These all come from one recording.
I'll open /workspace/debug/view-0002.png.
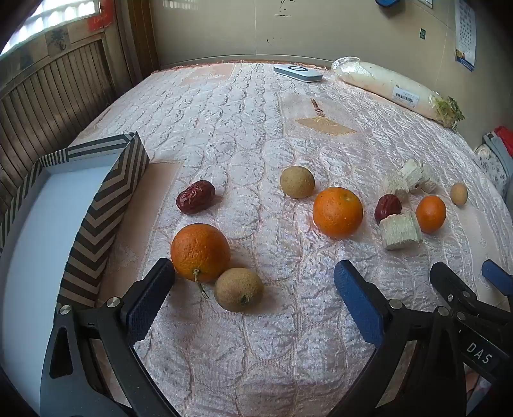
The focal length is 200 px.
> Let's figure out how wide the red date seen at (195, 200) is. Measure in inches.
0.8 inches
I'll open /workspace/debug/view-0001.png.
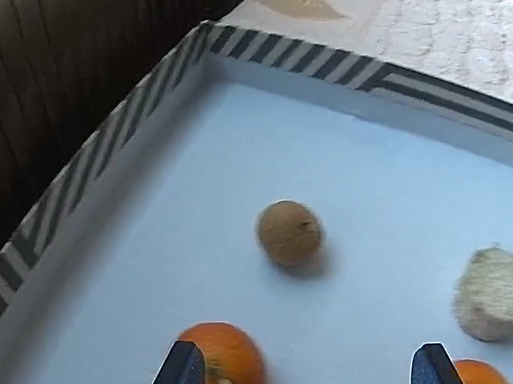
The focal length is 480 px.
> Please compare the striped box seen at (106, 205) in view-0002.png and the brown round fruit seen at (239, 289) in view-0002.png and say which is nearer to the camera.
The brown round fruit
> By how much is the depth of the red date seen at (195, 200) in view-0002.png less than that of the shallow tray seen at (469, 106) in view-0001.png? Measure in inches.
3.5 inches
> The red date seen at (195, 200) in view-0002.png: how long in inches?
1.1 inches
